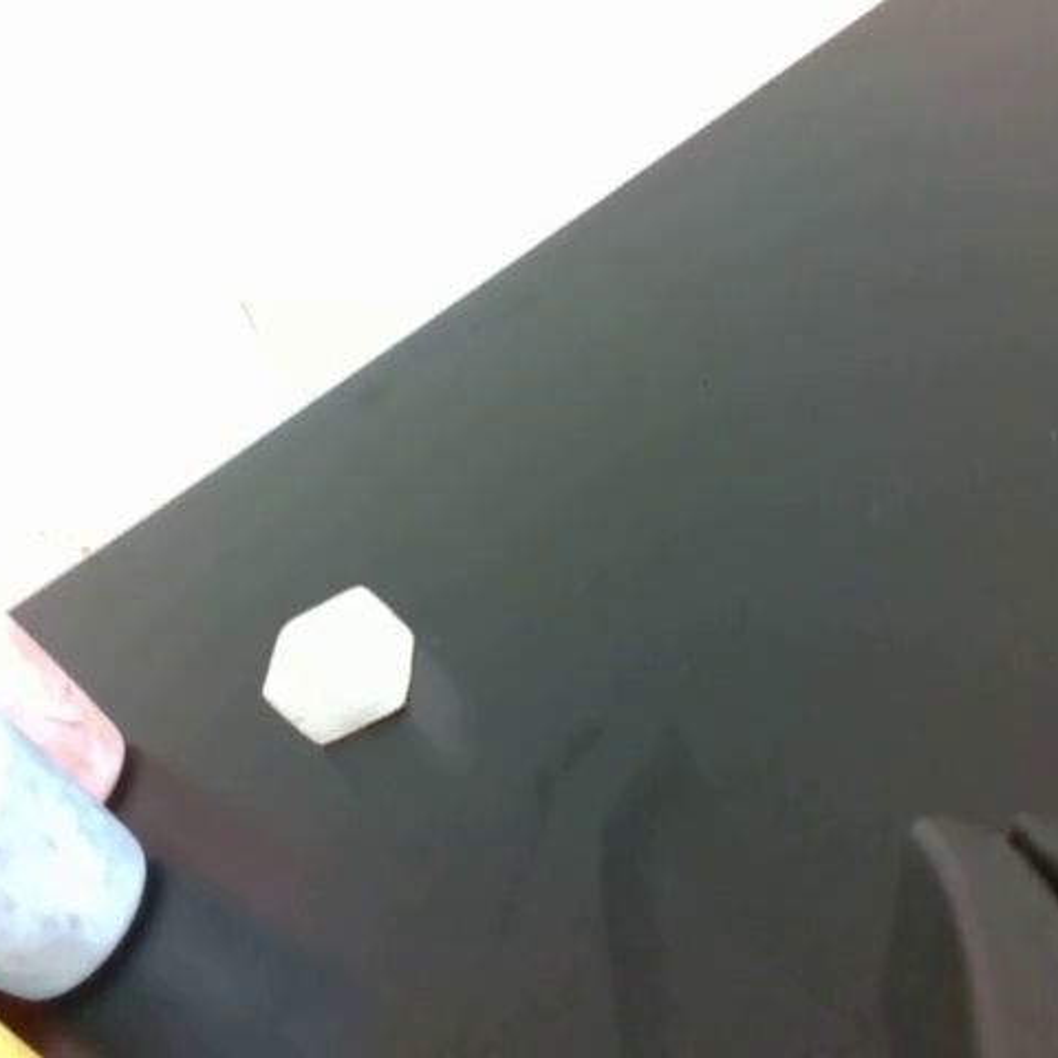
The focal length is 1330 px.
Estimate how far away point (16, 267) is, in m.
0.56
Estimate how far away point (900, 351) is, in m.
0.37
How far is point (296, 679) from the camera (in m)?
0.40
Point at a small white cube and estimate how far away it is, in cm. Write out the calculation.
Location: (342, 660)
Edges: (270, 701), (412, 630)
Size in the image = sqrt((412 - 270)**2 + (701 - 630)**2) = 159 px
Actual size ~ 5.0 cm
Distance = focal length * actual size / size in the image = 1330 * 5.0 / 159 = 41.8 cm
